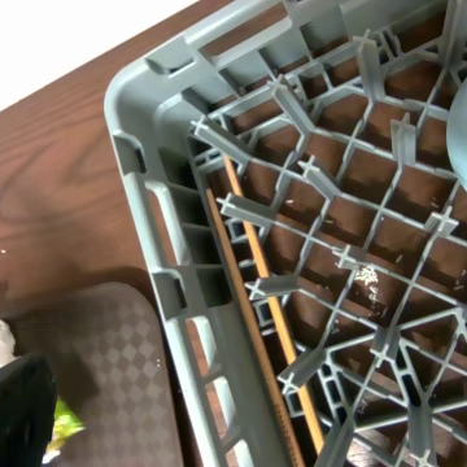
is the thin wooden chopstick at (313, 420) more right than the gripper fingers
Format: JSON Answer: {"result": true}
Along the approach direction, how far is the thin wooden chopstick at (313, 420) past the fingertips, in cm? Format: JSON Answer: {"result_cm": 13.7}
